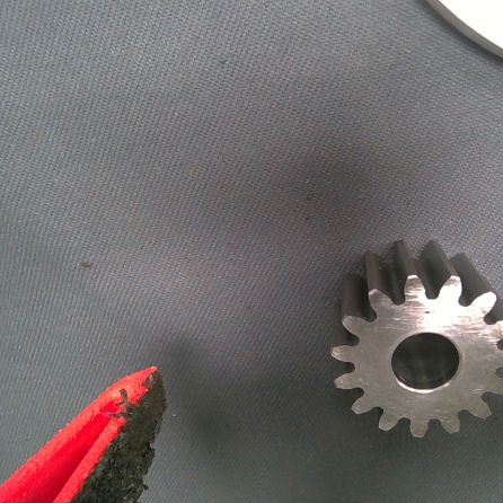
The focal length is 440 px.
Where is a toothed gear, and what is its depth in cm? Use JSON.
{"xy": [411, 305], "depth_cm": 8.7}
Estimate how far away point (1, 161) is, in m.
0.111
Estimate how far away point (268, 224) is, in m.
0.111
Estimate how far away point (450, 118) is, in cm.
9.8
